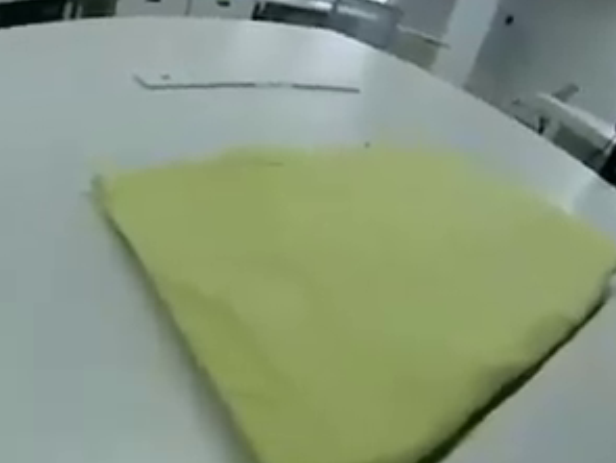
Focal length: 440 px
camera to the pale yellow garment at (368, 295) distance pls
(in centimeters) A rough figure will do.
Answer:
The depth is 20 centimeters.
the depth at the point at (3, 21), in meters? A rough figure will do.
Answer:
Around 2.28 meters.
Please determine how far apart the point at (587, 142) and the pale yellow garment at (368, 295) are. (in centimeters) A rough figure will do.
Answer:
~239 centimeters
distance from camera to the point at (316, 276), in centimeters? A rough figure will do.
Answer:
21 centimeters.
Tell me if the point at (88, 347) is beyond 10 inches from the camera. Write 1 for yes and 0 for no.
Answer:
0
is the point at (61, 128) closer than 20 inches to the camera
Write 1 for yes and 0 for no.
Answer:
1
